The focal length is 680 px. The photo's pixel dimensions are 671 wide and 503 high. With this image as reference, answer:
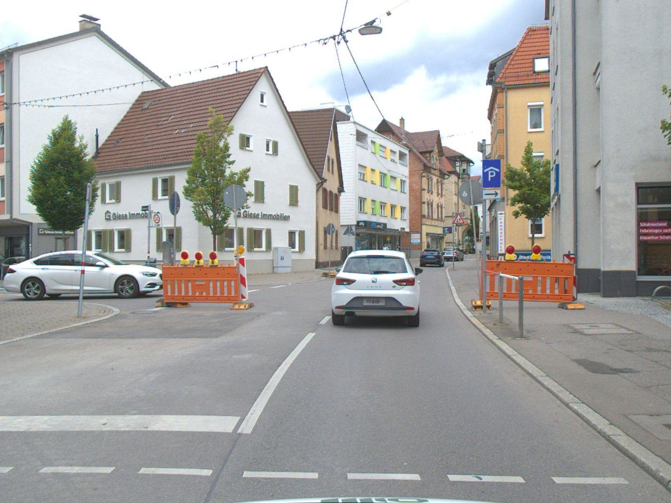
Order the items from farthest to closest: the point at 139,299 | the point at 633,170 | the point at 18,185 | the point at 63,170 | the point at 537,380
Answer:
the point at 18,185 → the point at 63,170 → the point at 139,299 → the point at 633,170 → the point at 537,380

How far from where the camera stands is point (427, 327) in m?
13.0

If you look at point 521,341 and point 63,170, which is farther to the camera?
point 63,170

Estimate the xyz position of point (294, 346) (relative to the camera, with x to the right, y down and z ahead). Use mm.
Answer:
(-629, 1389, 10393)

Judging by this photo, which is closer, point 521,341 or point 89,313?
point 521,341

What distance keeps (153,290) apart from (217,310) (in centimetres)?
490

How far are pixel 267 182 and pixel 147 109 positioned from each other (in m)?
9.83

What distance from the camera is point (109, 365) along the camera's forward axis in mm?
8753

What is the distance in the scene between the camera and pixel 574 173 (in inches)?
821

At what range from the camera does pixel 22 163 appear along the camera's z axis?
3673cm

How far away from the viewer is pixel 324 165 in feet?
155

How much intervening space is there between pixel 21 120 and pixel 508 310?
3099cm

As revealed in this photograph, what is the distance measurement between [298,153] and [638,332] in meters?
30.1

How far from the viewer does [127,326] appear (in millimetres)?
13495

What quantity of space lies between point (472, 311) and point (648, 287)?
6.45m

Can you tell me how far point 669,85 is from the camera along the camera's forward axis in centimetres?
1856

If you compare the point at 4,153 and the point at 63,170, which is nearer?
the point at 63,170

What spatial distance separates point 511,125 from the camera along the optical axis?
42109 millimetres

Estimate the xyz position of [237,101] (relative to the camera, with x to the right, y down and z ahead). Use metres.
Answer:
(-5.27, -7.64, 36.19)

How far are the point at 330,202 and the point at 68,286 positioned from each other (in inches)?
1199

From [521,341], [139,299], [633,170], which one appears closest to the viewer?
[521,341]

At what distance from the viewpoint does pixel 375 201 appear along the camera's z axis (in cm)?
7009

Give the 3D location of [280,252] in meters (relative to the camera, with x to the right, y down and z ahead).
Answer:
(-3.06, 0.07, 37.82)
